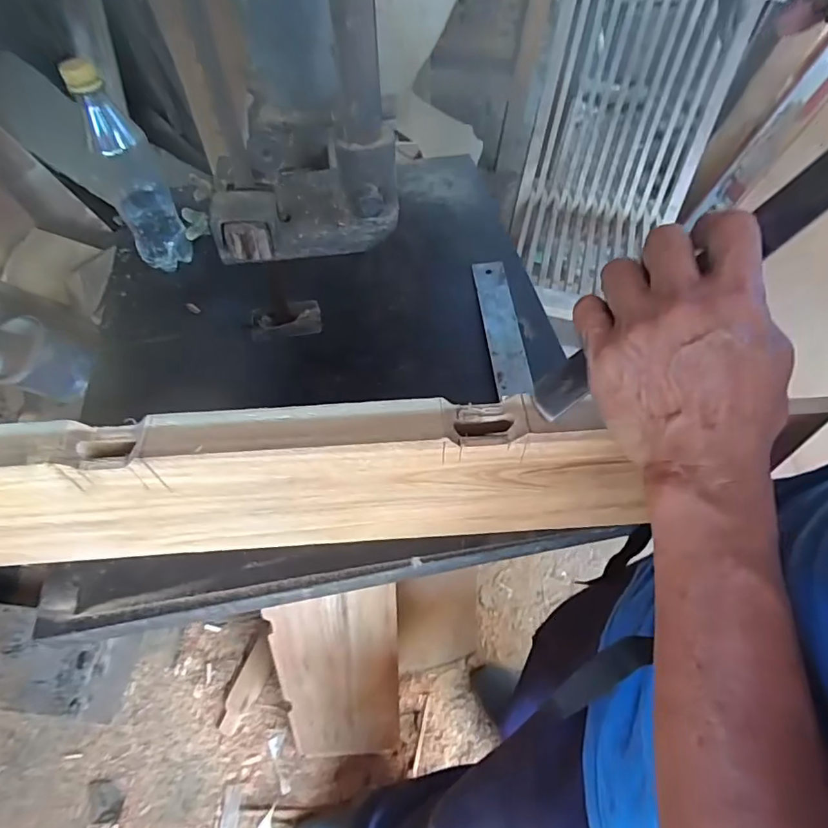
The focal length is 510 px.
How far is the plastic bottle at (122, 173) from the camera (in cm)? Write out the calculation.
Edges: (71, 58), (177, 269)
Physical size: about 25.5 cm
Size in the image = sqrt((177 - 71)^2 + (269 - 58)^2) = 236 px
Distance from the camera = focal length * physical size / size in the image = 510 * 25.5 / 236 = 55.1 cm
